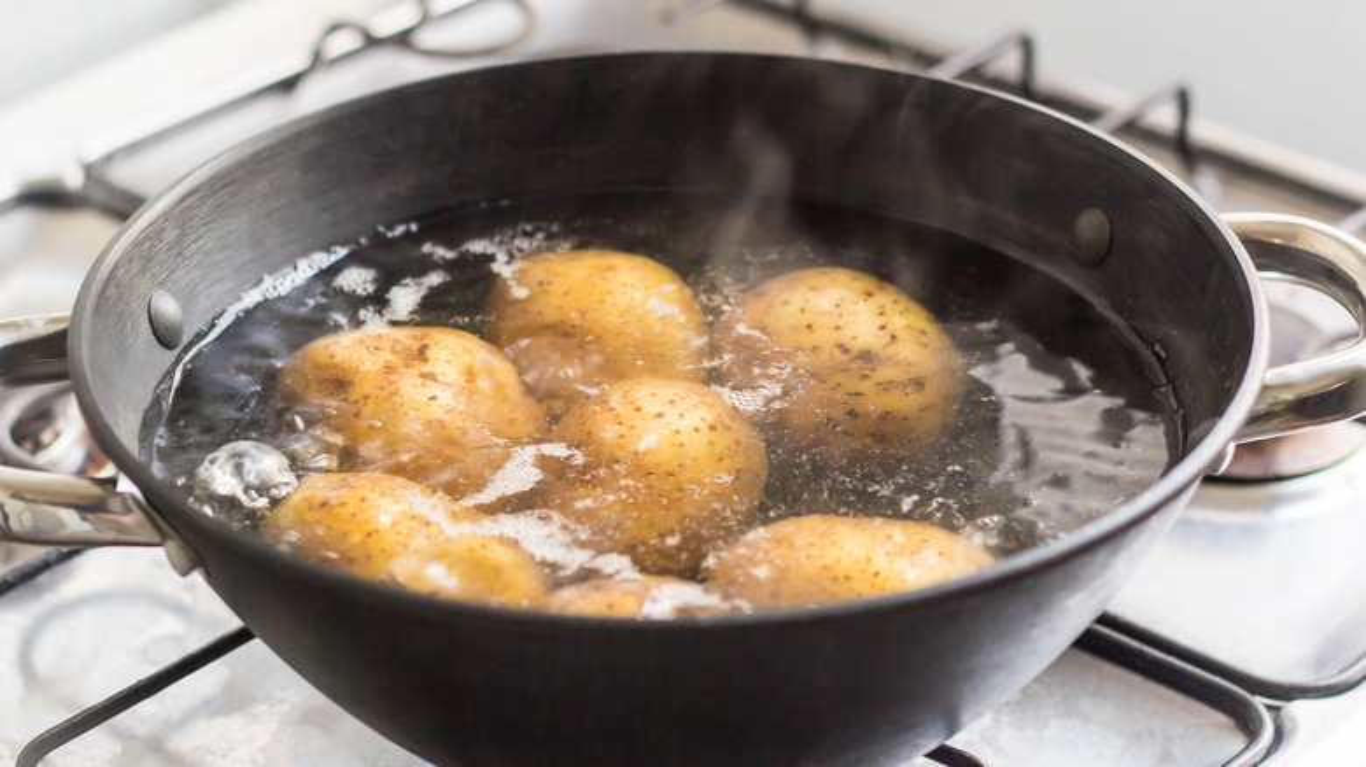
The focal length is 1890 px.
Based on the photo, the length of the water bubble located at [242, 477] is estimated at 2.7 cm.
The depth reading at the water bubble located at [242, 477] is 48.3 cm.
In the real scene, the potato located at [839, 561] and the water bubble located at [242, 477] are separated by 15.7 cm, point to point.
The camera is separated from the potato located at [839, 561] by 43.5 cm.
